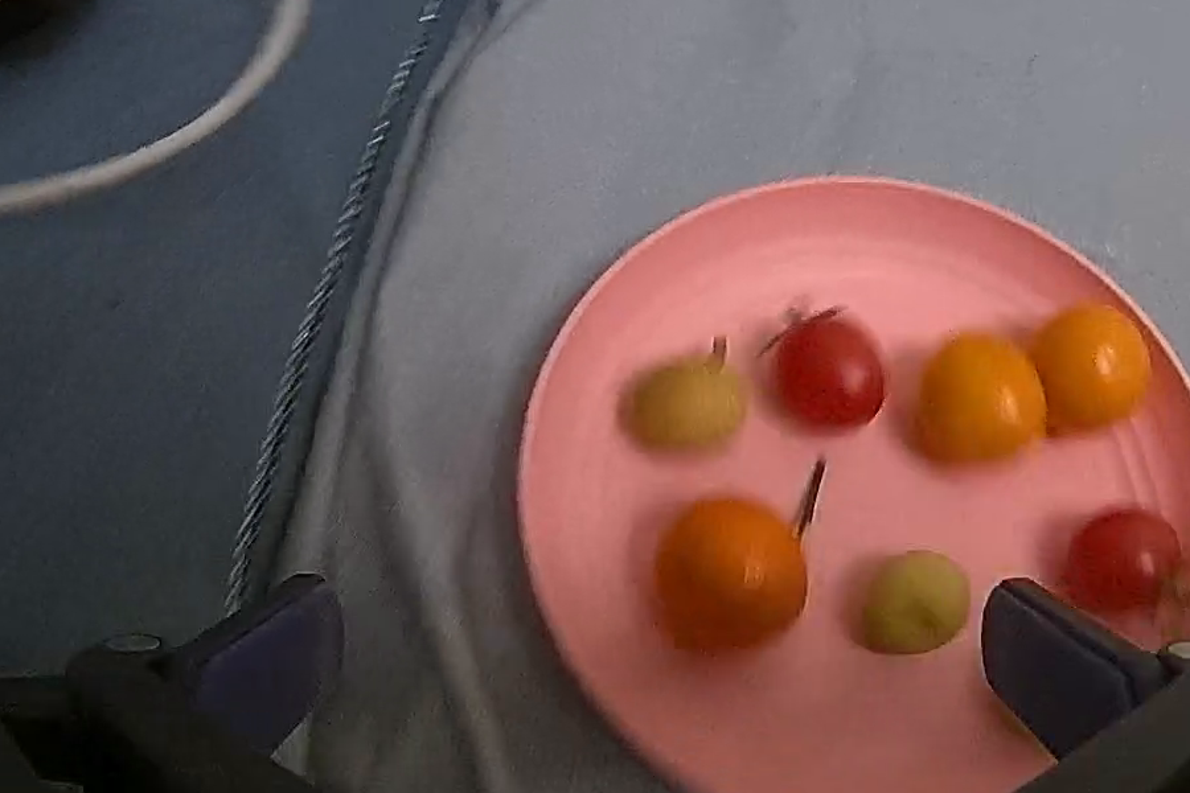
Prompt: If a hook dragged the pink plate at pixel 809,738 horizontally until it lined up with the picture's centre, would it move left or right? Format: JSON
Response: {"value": "left"}

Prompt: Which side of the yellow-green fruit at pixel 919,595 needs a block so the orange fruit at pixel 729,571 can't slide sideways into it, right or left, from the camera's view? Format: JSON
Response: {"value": "left"}

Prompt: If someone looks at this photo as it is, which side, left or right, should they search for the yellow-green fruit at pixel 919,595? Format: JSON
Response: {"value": "right"}

